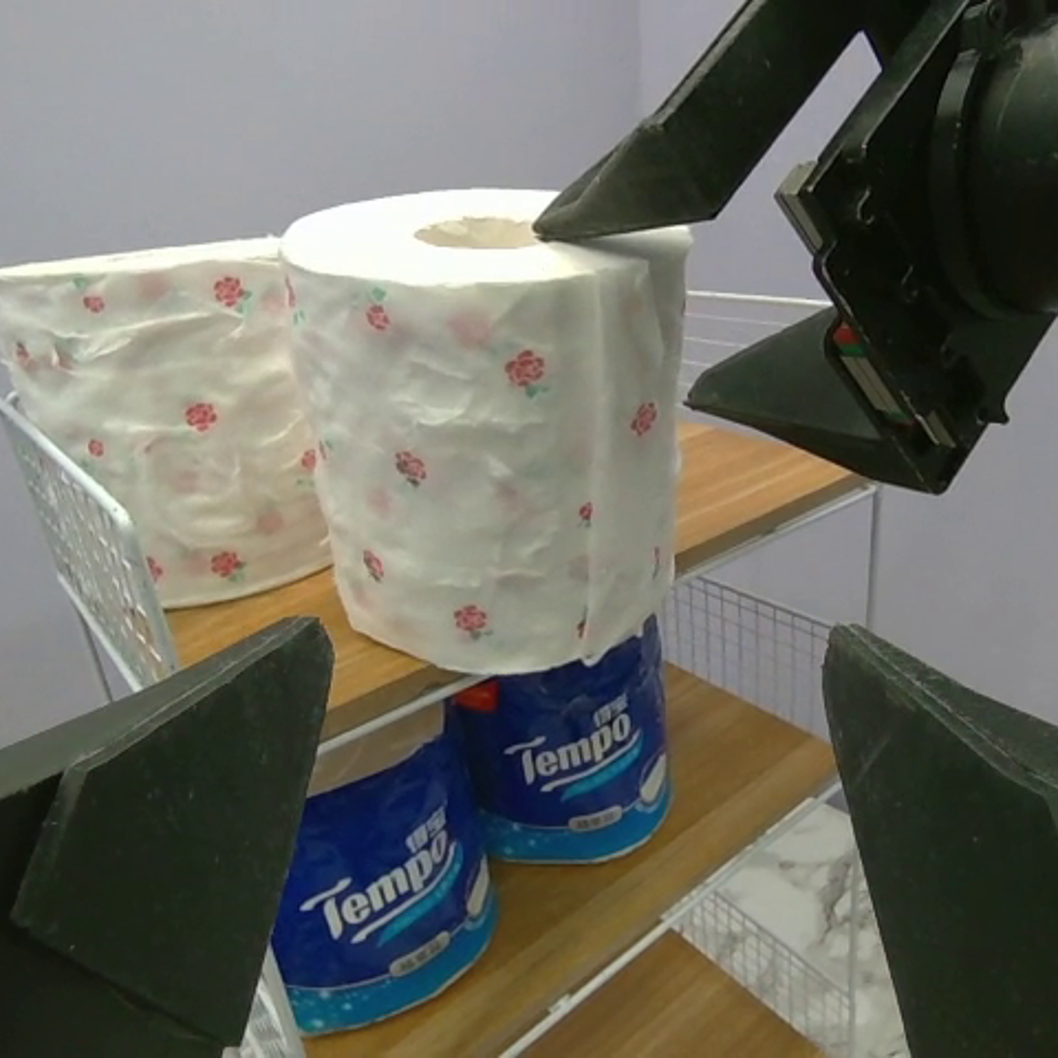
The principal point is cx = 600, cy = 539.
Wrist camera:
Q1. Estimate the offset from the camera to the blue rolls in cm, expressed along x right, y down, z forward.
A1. [-1.6, 9.4, 36.6]

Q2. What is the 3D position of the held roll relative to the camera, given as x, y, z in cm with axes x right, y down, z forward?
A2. [-3.1, -2.4, 21.1]

